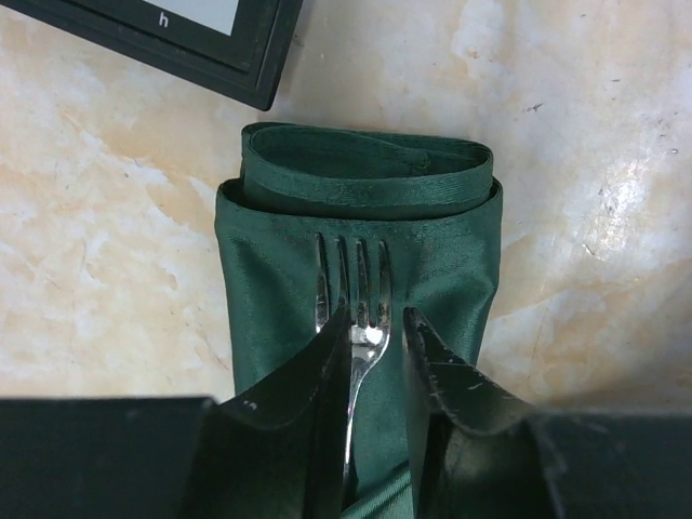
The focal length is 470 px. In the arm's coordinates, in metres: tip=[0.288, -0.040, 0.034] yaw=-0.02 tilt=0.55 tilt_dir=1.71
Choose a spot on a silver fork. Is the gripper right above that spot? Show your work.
Silver fork: at (371, 330)
Where the gripper would land: (377, 318)
Gap right in the picture ~ -0.002 m
Gap up in the picture ~ -0.005 m
Picture right, in the arm's axes = (cos(yaw), sin(yaw)) = (cos(-0.02), sin(-0.02)) = (1.000, -0.020)
Picture up, in the arm's axes = (-sin(yaw), cos(yaw)) = (0.020, 1.000)
Move = gap right * picture right + gap up * picture up = -0.002 * (1.000, -0.020) + (-0.005) * (0.020, 1.000) = (-0.002, -0.005) m
New position = tip + move = (0.288, -0.040) + (-0.002, -0.005) = (0.286, -0.045) m
Distance to move = sqrt((-0.002)**2 + (-0.005)**2) = 0.005 m
Lined up (within 0.02 m)? 0.005 < 0.02, so yes
